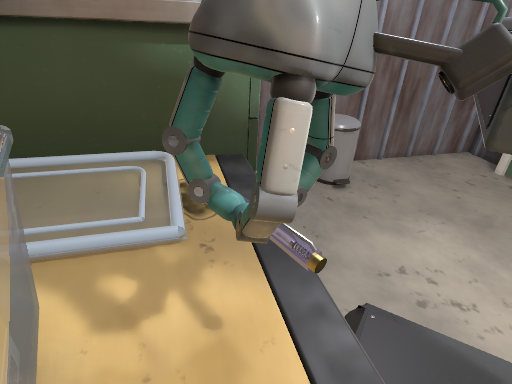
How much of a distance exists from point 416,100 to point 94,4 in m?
2.219

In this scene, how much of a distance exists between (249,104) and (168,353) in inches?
17.22

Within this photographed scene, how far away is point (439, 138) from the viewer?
2.365m

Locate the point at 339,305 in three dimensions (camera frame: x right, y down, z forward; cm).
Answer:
(29.6, 40.2, 112.6)

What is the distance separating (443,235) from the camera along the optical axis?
1.527 metres

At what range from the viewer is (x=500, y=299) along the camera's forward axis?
3.898 ft

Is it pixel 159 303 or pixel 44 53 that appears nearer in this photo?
pixel 159 303

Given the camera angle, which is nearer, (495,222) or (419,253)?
(419,253)

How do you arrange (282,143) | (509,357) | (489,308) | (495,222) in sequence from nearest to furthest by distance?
(282,143) → (509,357) → (489,308) → (495,222)

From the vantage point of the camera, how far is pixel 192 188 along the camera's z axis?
0.199 m

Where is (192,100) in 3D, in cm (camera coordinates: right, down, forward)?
(-3.6, -5.1, 17.9)

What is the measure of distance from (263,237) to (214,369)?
9.4cm

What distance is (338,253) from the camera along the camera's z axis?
54.05 inches

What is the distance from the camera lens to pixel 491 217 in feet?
5.550

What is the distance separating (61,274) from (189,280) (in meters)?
0.102

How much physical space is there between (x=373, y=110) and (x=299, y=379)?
2163mm

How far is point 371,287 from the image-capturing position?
3.966ft

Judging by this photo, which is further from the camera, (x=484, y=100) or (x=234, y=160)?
(x=234, y=160)

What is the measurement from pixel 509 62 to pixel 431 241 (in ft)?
5.115

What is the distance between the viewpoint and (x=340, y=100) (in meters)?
2.007

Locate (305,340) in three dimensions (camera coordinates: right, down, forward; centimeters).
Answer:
(3.3, 10.0, 21.3)

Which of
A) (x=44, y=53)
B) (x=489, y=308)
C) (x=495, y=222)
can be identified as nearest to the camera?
(x=44, y=53)

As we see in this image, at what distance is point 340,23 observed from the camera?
0.128 metres
